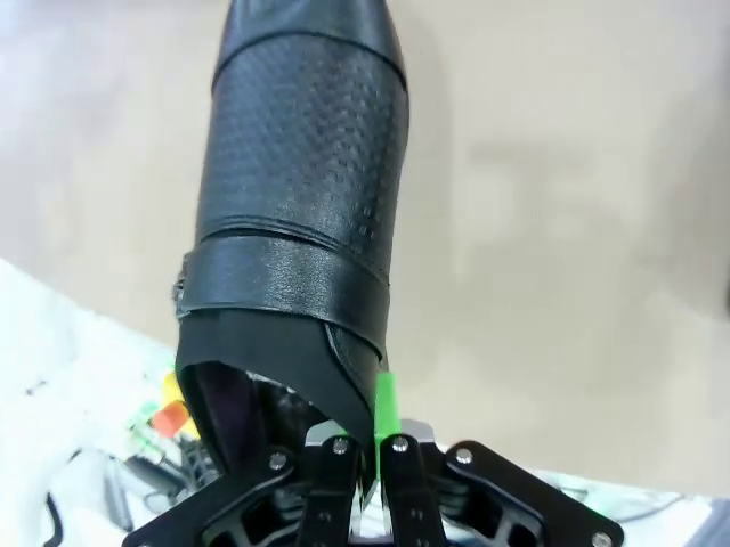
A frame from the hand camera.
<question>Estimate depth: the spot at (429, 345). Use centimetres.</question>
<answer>around 30.0 centimetres</answer>
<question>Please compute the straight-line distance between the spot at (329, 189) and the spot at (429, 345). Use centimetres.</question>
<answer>around 21.1 centimetres</answer>
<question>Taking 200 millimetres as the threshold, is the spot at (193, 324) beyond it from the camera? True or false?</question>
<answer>false</answer>
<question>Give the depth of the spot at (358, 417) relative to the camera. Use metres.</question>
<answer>around 0.106 metres</answer>
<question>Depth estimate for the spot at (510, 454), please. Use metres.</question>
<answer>around 0.306 metres</answer>
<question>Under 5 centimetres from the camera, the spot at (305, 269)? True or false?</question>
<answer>false</answer>
